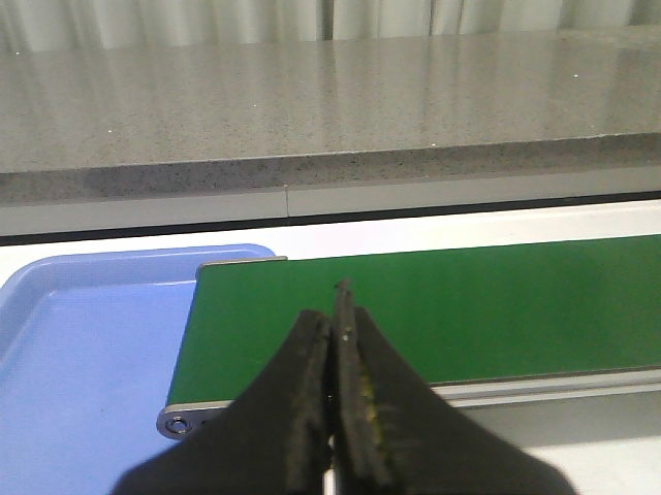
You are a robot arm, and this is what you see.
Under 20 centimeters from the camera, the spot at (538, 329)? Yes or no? no
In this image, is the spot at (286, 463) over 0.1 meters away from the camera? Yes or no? no
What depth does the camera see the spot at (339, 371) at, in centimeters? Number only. 9.4
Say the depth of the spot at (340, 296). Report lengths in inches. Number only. 5.2
